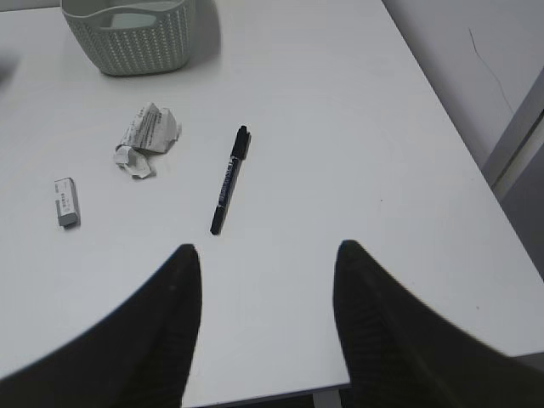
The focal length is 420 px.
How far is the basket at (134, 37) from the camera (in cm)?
47.1
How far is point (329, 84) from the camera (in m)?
0.511
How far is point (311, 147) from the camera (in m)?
0.447
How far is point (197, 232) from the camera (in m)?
0.384
